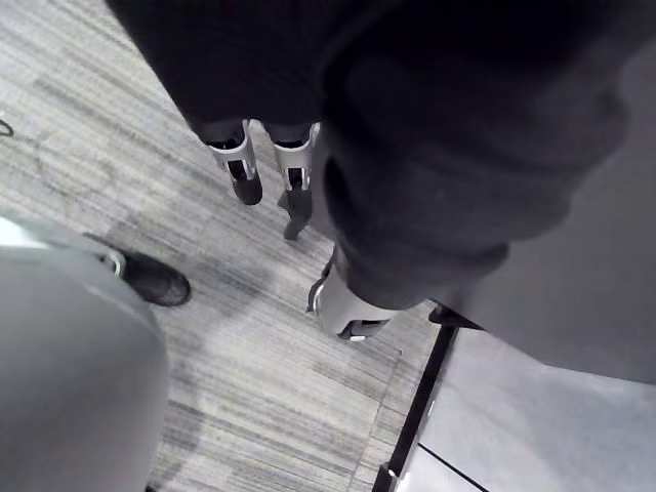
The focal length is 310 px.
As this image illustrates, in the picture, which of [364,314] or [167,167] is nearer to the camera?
[364,314]

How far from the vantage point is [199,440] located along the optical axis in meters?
0.568

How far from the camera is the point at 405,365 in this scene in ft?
2.348

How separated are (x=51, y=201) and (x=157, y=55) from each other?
618 mm

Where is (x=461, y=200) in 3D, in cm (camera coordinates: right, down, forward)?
(2.4, -1.1, 5.9)

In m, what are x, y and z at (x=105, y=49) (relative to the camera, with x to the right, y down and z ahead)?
(-0.408, -0.363, 0.546)

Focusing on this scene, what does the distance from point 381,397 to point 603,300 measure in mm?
509

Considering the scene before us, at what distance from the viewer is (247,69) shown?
0.209 ft

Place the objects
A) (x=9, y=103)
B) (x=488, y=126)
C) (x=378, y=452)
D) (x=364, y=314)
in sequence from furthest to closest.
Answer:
(x=378, y=452)
(x=9, y=103)
(x=364, y=314)
(x=488, y=126)

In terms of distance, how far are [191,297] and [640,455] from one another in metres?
0.686

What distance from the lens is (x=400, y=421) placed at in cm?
70.5

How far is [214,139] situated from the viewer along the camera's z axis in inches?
4.61

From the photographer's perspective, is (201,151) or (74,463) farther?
(201,151)

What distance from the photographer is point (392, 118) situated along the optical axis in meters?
0.052

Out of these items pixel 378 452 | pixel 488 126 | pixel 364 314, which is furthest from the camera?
pixel 378 452

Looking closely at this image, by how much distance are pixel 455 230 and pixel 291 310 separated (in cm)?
59.0

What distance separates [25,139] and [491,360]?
908 millimetres

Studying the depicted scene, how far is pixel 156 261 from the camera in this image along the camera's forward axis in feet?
1.820

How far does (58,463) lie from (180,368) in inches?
17.27

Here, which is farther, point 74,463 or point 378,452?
point 378,452

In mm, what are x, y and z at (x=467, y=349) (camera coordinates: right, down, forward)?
(287, 204, 679)

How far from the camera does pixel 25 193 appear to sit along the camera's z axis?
0.494 metres

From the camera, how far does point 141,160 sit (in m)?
0.555
